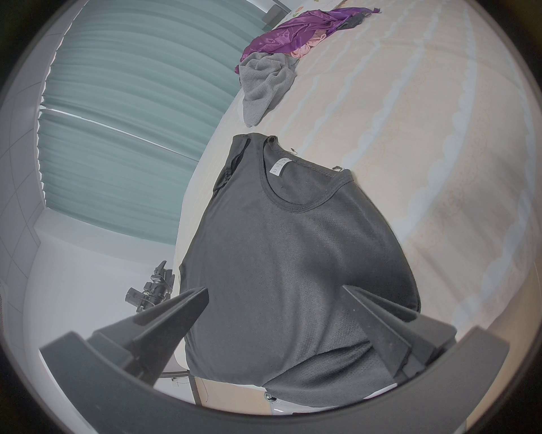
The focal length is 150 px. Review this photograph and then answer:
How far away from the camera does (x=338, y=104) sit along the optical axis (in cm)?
15.4

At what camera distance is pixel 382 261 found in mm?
85

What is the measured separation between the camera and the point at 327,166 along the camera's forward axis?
150 millimetres

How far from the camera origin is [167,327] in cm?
4.7

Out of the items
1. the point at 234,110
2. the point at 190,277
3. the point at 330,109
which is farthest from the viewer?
the point at 234,110

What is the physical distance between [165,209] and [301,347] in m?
2.253

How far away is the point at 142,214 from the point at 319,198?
2.430m

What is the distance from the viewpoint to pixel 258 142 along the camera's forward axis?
26.3cm

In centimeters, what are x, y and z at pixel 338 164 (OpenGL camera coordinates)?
(7.1, 5.4, -14.0)

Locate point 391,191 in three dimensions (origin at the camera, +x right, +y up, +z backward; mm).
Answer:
(96, 20, -96)

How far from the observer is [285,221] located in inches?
6.78

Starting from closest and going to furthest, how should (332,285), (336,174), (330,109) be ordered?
(332,285)
(336,174)
(330,109)

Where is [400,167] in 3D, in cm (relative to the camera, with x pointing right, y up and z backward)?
(10.7, 4.0, -9.2)

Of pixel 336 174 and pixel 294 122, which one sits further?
pixel 294 122

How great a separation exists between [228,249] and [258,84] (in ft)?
1.233

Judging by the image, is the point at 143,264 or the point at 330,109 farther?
the point at 143,264

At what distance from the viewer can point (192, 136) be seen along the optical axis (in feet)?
4.181

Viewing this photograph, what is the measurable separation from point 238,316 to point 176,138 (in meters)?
1.680

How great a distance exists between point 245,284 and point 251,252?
0.048 m

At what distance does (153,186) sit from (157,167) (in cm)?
27.5

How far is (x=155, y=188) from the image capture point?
151.8 cm

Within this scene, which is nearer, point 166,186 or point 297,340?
point 297,340

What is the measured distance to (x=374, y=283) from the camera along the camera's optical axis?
0.085 m
